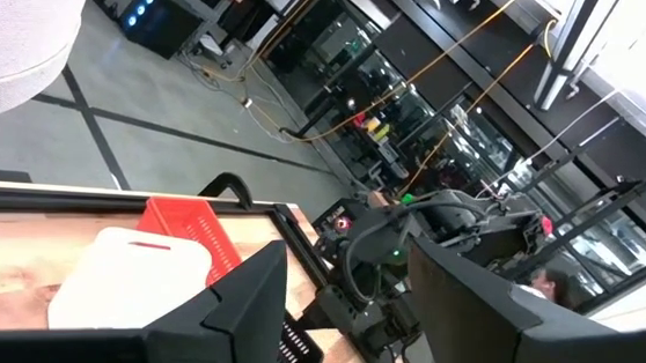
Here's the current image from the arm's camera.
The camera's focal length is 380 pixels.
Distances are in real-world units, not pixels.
Measured point to point, the spot at pixel <584, 245> and the spot at pixel <280, 272> are 15.3 feet apart.
From the viewpoint, the spot at pixel <584, 245> is farther than the spot at pixel <280, 272> by approximately 12.3 feet.
In camera coordinates, the spot at pixel <65, 81> has a depth of 6.7 feet.
Relative to the camera, the spot at pixel <310, 56> sits at a depth of 15.2 feet.
In this photo, of the spot at pixel <262, 288> and the spot at pixel <447, 68>, the one closer to the camera is the spot at pixel <262, 288>.
A straight line from the spot at pixel <564, 139> to the spot at pixel <262, 288> would be 14.9 feet long.
The depth at the spot at pixel <564, 139> is 12.7 feet.
